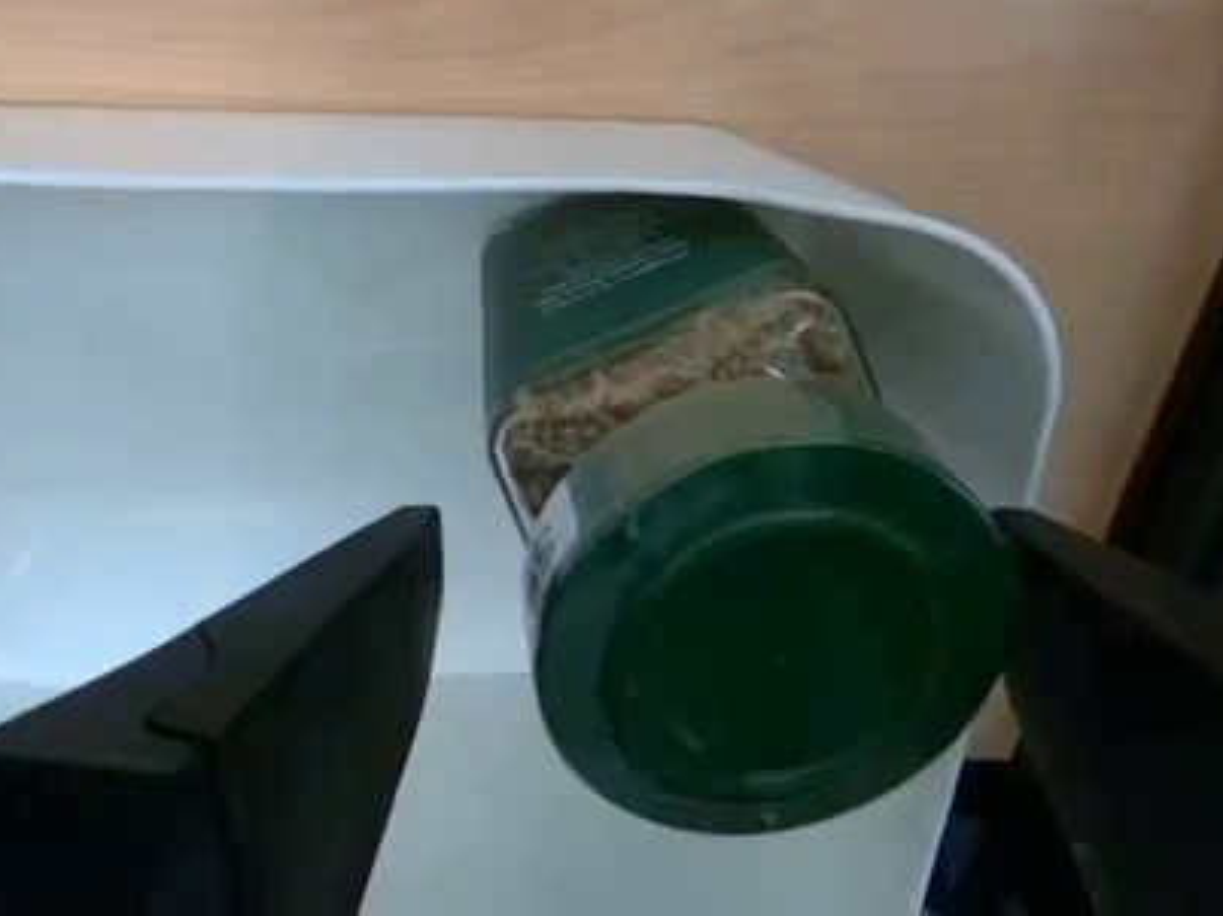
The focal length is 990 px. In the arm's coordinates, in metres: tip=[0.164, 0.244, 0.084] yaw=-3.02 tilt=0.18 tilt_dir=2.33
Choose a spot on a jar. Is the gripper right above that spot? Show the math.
Jar: at (713, 552)
Where the gripper would land: (714, 541)
Gap right in the picture ≈ -0.005 m
Gap up in the picture ≈ 0.014 m
Picture right, in the arm's axes = (cos(yaw), sin(yaw)) = (cos(-3.02), sin(-3.02)) = (-0.993, -0.121)
Picture up, in the arm's axes = (-sin(yaw), cos(yaw)) = (0.121, -0.993)
Move = gap right × picture right + gap up × picture up = -0.005 × (-0.993, -0.121) + 0.014 × (0.121, -0.993) = (0.007, -0.013) m
Target = tip + move = (0.164, 0.244) + (0.007, -0.013) = (0.171, 0.231) m
Distance to move = √(0.007² + (-0.013)²) = 0.015 m
Lined up (within 0.02 m)? 0.015 < 0.02, so yes
